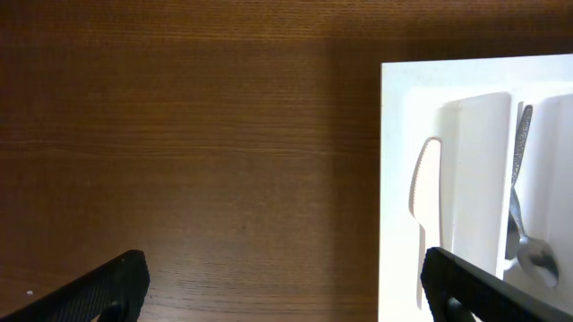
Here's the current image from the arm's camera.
Roughly how far is pixel (461, 110) from pixel (152, 178) in the actual scene? (in inches) Answer in a sentence.
The distance separating pixel (461, 110) and pixel (152, 178) is roughly 11.3 inches.
please estimate depth for pixel (272, 266)
(in inches) Answer in a sentence.
Measured from the camera, pixel (272, 266) is 11.4 inches away.
Pixel (200, 292) closer than 5 inches to the lens?
nope
How far does the camera sit from pixel (297, 170)? (in inches) Answer in a sentence.
Pixel (297, 170) sits 10.7 inches from the camera.
How much distance separates the camera from pixel (152, 178)? (in inches) Answer in a sentence.
Along the camera's viewing axis, pixel (152, 178) is 11.1 inches out.
